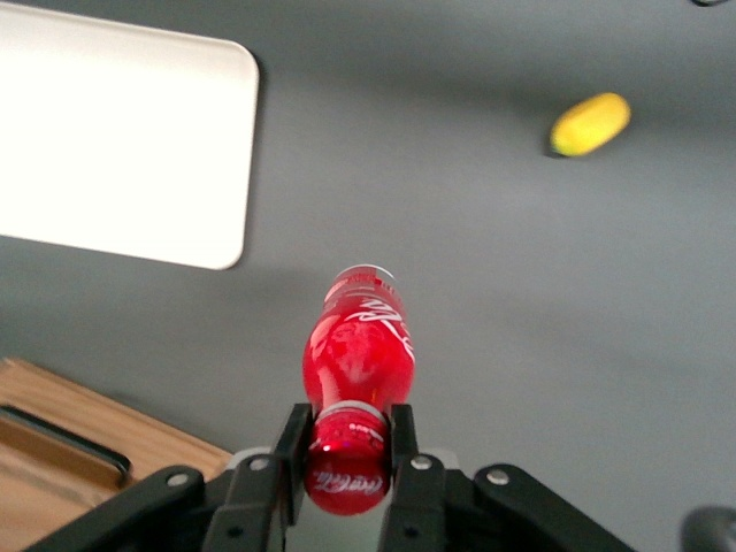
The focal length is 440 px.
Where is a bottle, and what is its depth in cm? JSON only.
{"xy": [360, 342], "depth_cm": 16.5}
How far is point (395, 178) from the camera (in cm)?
54.1
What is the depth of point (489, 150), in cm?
53.4
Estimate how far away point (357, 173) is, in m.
0.540
